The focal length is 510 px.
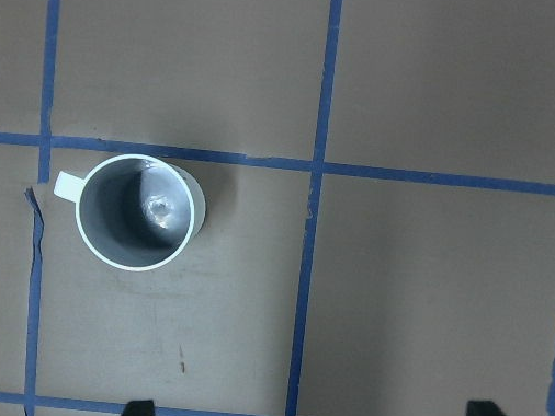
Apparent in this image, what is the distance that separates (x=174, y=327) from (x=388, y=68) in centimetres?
29.9

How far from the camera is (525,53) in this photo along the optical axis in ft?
1.485

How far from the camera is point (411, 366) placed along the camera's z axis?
0.465 meters

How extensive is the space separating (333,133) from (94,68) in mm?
215

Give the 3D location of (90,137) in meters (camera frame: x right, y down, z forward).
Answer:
(-0.164, -0.062, 0.447)

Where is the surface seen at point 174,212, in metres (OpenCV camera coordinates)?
(-0.092, 0.004, 0.453)

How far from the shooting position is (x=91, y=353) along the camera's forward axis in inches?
17.98

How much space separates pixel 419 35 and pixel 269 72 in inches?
5.26

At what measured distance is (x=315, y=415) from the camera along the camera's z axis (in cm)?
46.5

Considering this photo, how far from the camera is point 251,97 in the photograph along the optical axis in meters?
0.449

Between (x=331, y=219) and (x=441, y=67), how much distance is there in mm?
163

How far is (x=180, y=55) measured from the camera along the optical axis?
0.445 m

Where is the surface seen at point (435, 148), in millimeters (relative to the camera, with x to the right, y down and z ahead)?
(140, -53, 455)

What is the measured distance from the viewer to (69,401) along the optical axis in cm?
45.8

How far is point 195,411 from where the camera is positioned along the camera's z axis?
462 mm

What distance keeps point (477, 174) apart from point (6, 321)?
0.444 meters

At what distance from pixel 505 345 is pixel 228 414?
0.862 ft

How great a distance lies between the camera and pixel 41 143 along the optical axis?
44.6 cm
